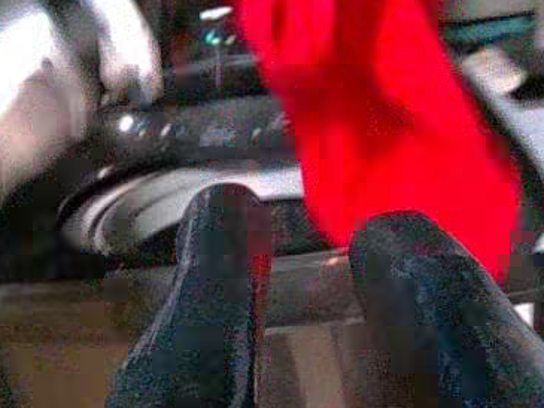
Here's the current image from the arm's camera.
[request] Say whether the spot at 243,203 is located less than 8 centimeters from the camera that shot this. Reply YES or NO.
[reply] NO
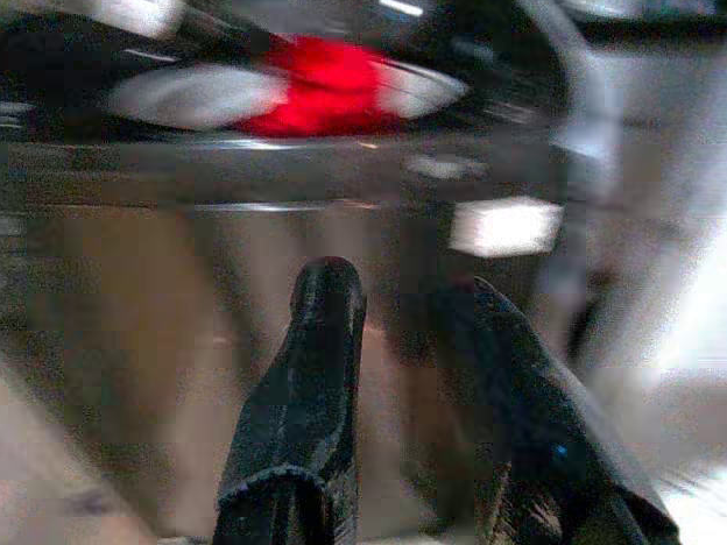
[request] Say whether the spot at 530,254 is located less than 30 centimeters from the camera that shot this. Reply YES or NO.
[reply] NO
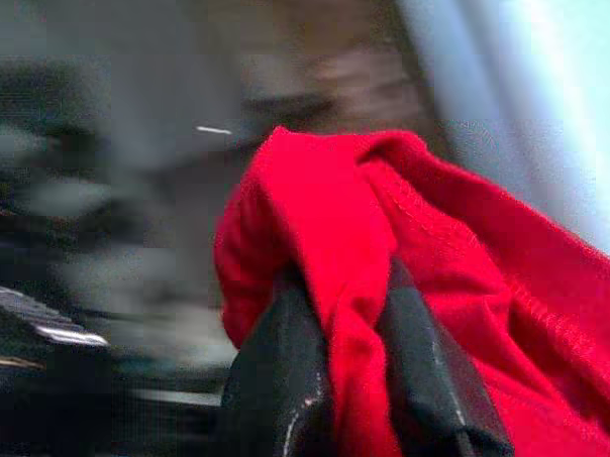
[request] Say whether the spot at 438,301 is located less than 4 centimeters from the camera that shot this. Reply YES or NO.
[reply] NO
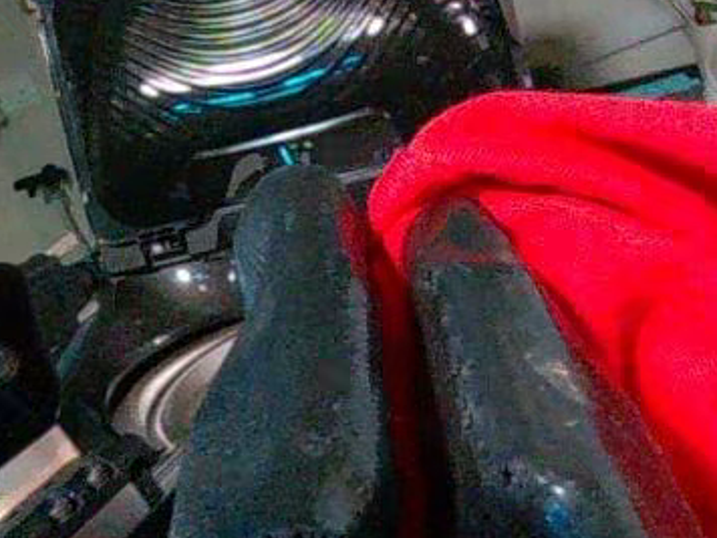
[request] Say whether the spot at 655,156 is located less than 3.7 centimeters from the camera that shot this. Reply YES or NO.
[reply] NO
